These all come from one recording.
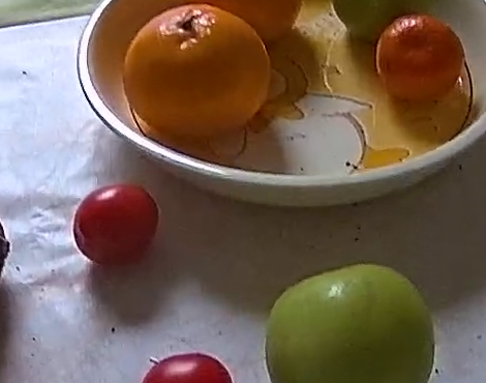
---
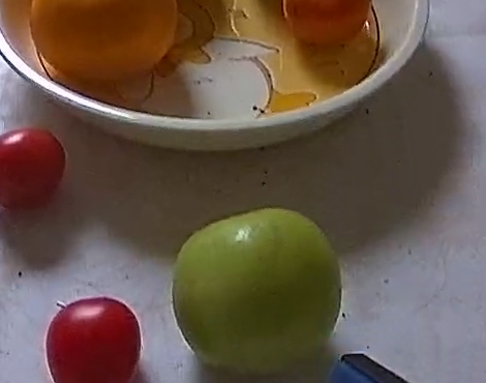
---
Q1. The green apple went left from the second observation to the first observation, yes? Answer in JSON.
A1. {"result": "no"}

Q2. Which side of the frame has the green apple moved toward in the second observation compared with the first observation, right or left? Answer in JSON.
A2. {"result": "left"}

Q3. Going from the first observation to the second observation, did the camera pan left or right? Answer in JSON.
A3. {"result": "right"}

